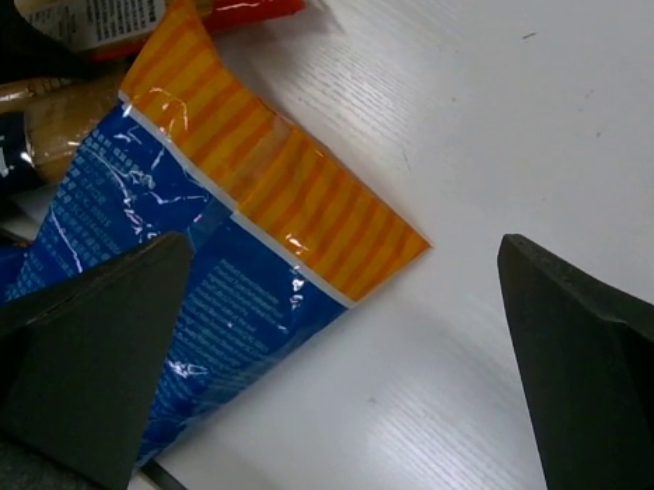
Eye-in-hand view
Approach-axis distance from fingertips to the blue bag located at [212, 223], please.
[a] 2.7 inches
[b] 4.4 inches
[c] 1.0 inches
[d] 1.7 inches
a
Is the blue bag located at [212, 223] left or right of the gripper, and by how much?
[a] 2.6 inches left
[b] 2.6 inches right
a
